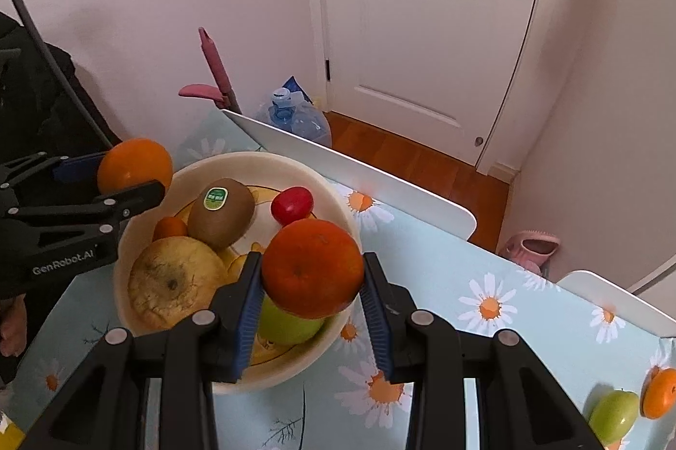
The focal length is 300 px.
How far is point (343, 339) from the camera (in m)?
0.19
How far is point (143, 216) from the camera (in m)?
0.23
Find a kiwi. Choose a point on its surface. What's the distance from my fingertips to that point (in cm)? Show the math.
Where the fingertips would meet: at (312, 268), depth ≈ 12.9 cm
Kiwi: at (224, 209), depth ≈ 22.0 cm
Forward = object depth - fingertip depth = 22.0 - 12.9 = 9.1 cm
Right of the fingertips ≈ -6.6 cm
Down from the fingertips ≈ -1.9 cm
Total distance = sqrt(forward^2 + right^2 + down^2) = sqrt(9.1^2 + (-6.6)^2 + (-1.9)^2) = 11.4 cm
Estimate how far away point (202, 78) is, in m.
0.79
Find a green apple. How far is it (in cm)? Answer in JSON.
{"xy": [283, 329], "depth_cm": 15.9}
